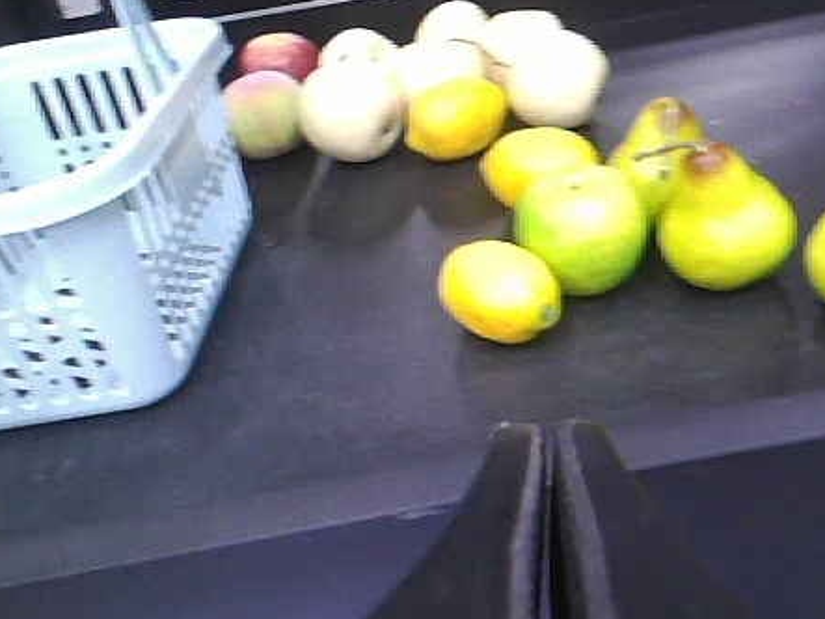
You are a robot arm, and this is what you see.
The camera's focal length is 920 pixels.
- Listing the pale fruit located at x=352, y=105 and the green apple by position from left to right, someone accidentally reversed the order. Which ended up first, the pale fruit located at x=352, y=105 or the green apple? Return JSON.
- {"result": "the green apple"}
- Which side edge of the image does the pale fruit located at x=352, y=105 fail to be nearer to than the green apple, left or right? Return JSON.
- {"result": "right"}
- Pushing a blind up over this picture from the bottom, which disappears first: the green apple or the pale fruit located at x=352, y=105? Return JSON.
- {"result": "the green apple"}
